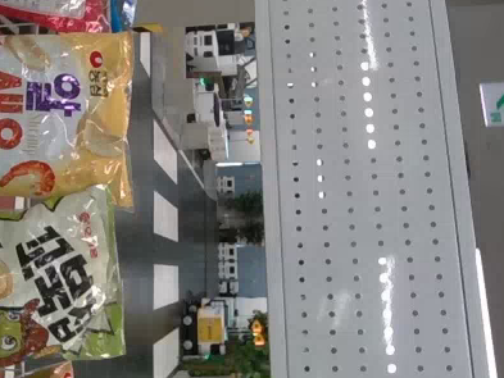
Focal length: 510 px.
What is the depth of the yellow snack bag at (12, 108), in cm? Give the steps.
Real span ≈ 15.3 cm
Edge pixels: (10, 195), (15, 36)
Apparent span = √((15 - 10)² + (195 - 36)²) = 159 px
Depth = focal length · real span / apparent span = 510 · 15.3 / 159 = 49.1 cm
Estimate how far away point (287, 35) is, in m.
0.52
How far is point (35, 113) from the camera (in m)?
0.47
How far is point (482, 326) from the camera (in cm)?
44.8
